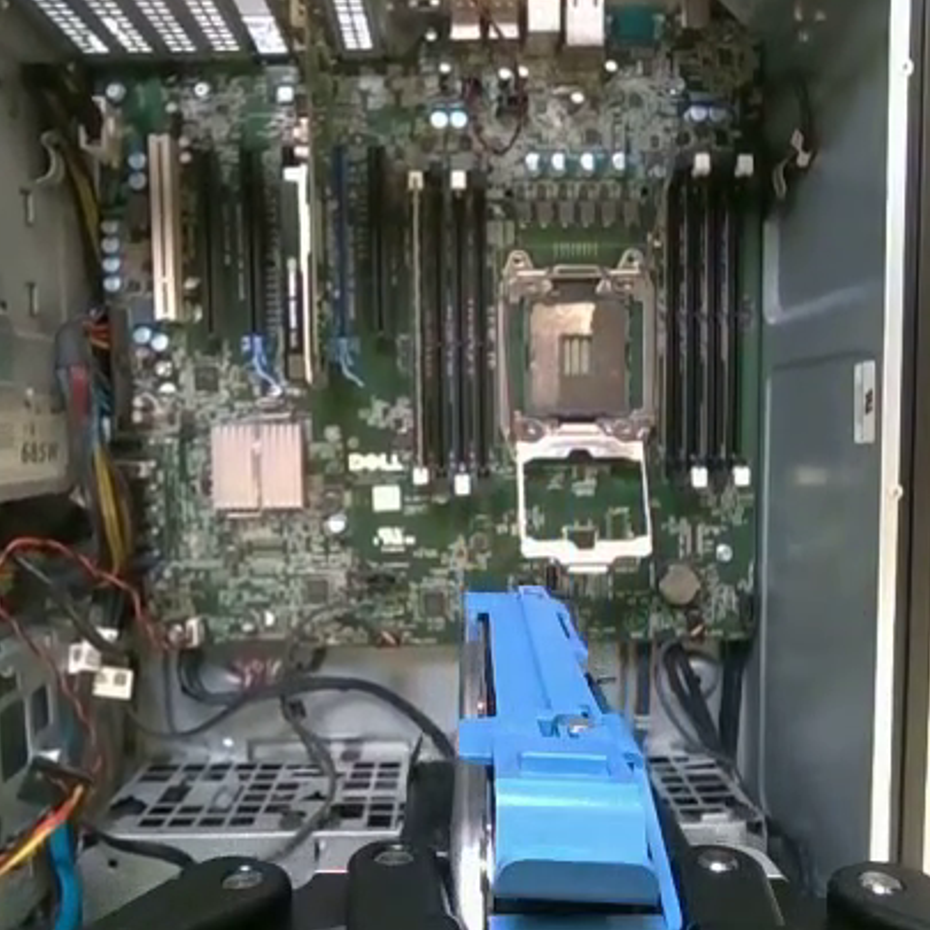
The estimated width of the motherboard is 31cm.
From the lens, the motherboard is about 44cm away.
